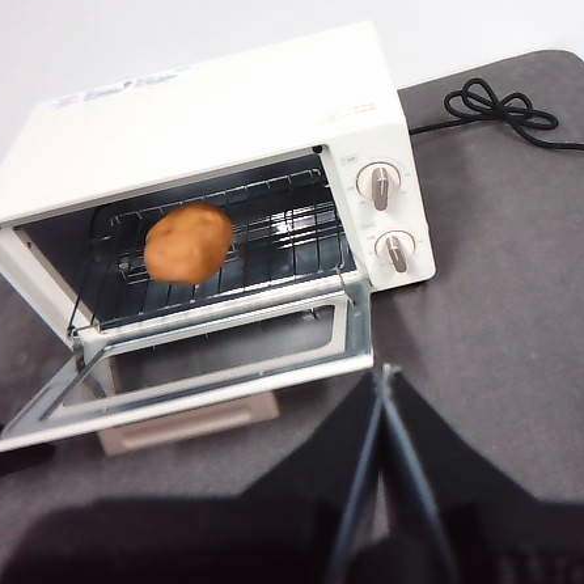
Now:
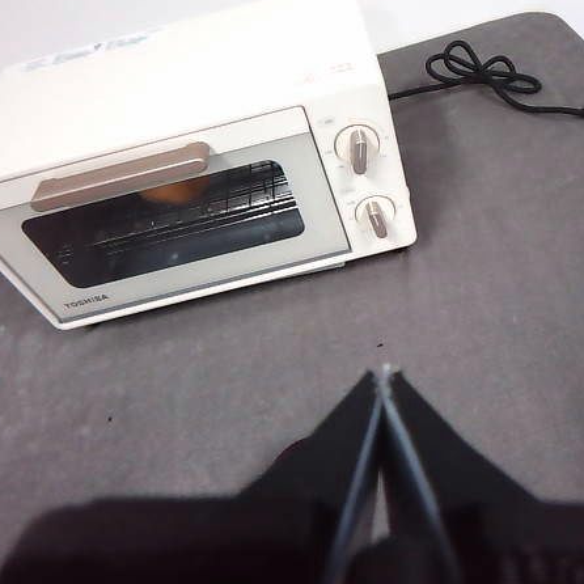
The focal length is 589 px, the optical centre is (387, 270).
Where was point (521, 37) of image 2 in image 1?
[538, 74]
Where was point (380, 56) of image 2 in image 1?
[401, 92]
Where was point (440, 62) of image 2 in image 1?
[458, 99]
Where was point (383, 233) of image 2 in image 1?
[402, 267]
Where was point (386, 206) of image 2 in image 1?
[406, 241]
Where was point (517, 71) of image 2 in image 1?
[534, 107]
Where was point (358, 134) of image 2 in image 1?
[379, 171]
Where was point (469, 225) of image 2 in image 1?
[487, 260]
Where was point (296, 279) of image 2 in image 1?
[316, 310]
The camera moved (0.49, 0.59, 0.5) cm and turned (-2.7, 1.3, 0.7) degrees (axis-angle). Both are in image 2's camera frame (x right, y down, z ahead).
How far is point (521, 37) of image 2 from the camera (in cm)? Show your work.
Match in image 1: (538, 74)
Lens distortion: small
Without the rotation = (538, 74) rotated by (2.7, -1.3, -0.7) degrees = (524, 42)
Shift in y = 42 - 37 = 5 px, too small to triangulate
Depth: about 86.2 cm
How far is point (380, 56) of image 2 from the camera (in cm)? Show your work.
Match in image 1: (401, 92)
Lens distortion: small
Without the rotation = (401, 92) rotated by (2.7, -1.3, -0.7) degrees = (385, 61)
Shift in x = 385 - 380 = 5 px, too small to triangulate
Depth: about 89.5 cm
